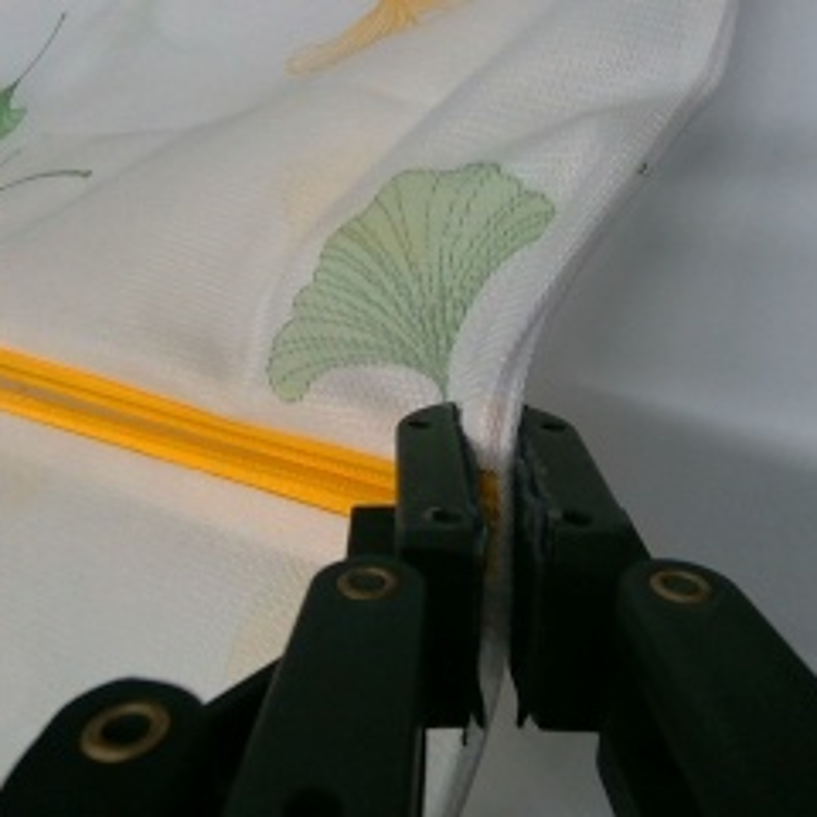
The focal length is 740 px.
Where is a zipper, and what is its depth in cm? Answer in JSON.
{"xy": [76, 399], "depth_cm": 17.4}
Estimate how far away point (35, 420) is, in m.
0.178
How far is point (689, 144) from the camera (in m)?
0.126
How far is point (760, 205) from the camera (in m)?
0.126
